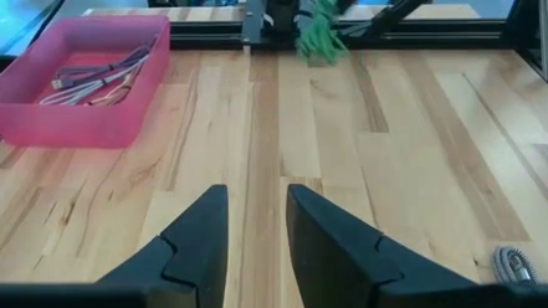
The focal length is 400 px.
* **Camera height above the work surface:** 31.0 centimetres
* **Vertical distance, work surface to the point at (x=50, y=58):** 2.9 centimetres
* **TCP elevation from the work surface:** 22.6 centimetres
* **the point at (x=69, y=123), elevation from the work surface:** 4.1 centimetres
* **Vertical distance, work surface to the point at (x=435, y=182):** 0.0 centimetres
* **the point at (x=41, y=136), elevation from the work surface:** 2.0 centimetres
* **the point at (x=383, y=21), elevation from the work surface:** 4.5 centimetres
